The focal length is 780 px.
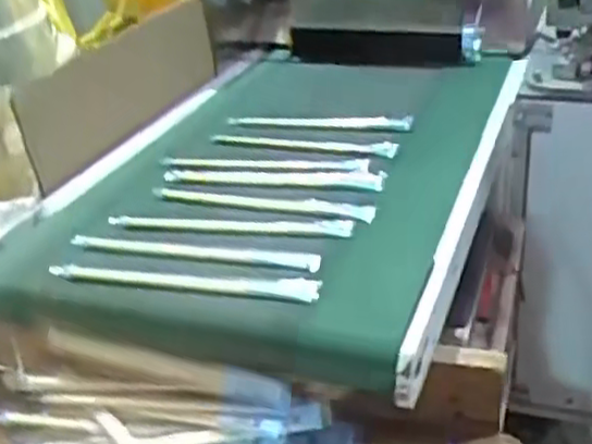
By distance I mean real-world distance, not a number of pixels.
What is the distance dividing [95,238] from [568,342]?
27.54 inches

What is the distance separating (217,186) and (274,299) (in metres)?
0.216

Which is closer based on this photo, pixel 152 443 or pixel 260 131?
pixel 152 443

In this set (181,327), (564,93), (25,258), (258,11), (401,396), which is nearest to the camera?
(401,396)

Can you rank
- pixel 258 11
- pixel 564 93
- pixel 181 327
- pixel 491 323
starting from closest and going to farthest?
pixel 181 327
pixel 491 323
pixel 564 93
pixel 258 11

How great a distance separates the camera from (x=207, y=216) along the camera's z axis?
74.6cm

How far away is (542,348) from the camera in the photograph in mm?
1104

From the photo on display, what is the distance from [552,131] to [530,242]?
0.485ft

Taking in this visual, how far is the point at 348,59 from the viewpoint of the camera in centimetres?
111.6

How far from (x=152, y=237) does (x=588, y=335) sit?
26.20 inches

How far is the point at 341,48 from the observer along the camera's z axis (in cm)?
111.9

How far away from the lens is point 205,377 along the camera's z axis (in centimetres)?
60.2

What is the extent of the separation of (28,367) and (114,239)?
0.150 meters

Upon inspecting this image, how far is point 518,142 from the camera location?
0.964 m

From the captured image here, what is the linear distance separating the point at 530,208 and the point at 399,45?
12.05 inches

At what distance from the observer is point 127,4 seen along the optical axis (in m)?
2.248

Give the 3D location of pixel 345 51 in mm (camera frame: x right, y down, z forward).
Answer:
(71, -246, 1119)

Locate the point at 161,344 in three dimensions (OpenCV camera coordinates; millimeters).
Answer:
(-109, 100, 632)

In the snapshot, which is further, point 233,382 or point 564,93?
point 564,93

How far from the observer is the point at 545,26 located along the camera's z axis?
1.019 metres

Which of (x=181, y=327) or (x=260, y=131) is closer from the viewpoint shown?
(x=181, y=327)

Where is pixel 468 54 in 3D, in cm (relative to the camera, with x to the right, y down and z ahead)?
(24.7, -23.9, 110.6)

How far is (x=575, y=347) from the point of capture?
1.090 meters
